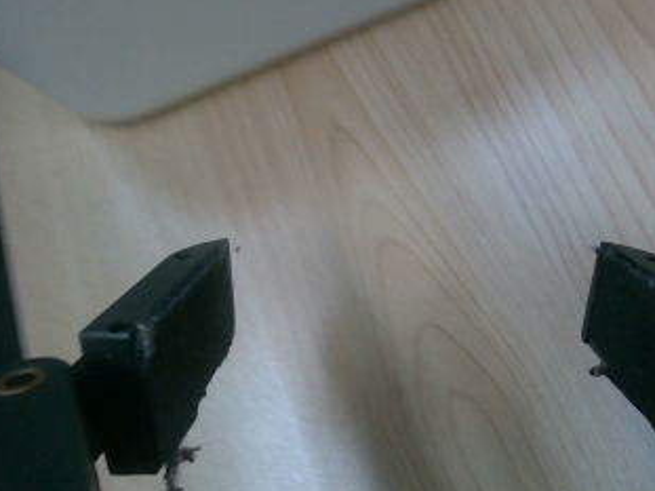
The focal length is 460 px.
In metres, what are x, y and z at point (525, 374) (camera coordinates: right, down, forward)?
(0.060, 0.039, 0.133)

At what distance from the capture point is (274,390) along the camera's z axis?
14.6 cm

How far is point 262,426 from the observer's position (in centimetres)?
14.4

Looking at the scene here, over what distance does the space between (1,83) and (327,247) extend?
0.156 metres

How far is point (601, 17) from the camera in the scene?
0.158m

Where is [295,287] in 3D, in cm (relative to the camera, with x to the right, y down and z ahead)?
(-1.0, 1.4, 15.3)

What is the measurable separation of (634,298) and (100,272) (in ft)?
0.533

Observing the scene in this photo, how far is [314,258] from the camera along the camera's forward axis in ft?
0.507

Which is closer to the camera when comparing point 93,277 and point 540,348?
point 540,348

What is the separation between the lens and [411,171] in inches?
6.15

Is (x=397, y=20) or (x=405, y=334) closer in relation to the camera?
(x=405, y=334)

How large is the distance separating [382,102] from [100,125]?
0.109 meters

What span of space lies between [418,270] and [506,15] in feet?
0.337

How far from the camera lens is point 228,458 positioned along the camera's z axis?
0.143 metres

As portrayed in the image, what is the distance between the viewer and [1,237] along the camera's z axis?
0.178m

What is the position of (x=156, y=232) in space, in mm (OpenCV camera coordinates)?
(-60, -4, 168)

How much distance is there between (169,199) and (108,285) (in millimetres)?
37

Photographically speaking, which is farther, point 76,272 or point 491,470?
point 76,272

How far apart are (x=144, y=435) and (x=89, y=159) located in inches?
5.59

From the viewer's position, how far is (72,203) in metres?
0.177

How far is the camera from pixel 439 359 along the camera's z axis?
13.9 centimetres
